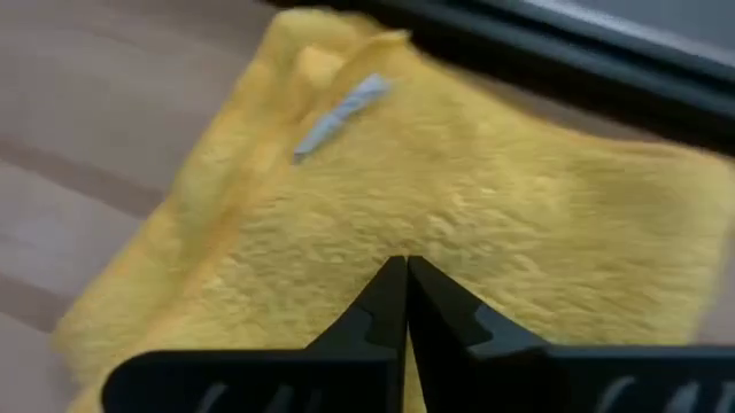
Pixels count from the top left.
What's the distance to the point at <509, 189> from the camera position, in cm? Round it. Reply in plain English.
The depth is 11 cm.
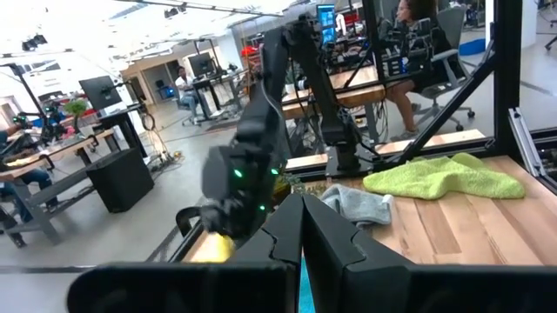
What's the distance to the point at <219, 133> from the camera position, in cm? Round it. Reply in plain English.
The depth is 538 cm.
